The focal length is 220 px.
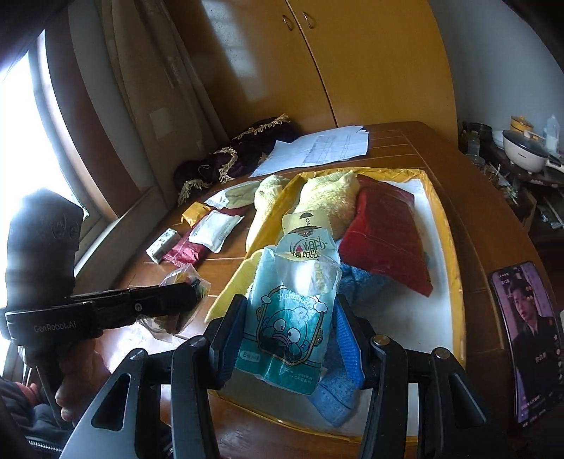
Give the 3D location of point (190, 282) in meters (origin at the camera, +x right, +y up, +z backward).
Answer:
(-0.062, -0.025, -0.128)

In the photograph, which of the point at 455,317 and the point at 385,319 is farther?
the point at 385,319

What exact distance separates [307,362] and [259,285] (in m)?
0.05

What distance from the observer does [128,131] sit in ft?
1.44

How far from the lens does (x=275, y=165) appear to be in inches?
20.88

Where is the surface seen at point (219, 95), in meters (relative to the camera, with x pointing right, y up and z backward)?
(-0.246, 0.532, -0.627)

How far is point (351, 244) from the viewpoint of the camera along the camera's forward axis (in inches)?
6.07

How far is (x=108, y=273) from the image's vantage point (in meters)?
0.40

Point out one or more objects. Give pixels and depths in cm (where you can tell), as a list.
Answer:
- yellow towel [328,197]: 20.6 cm
- red pouch [384,240]: 15.8 cm
- phone [528,339]
- tray [416,310]: 15.2 cm
- blue cloth [355,282]: 16.0 cm
- teal tissue pack [292,317]: 10.6 cm

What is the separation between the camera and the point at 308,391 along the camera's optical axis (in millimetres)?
96

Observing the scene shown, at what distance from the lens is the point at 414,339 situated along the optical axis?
136mm

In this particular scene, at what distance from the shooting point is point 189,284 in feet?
0.42

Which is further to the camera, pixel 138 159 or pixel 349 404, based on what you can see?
pixel 138 159

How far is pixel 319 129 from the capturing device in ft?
2.18

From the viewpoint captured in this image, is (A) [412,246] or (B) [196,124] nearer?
(A) [412,246]

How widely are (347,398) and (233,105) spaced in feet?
2.74

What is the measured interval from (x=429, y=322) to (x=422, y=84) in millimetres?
699

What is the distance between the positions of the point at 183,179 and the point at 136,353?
0.58 metres
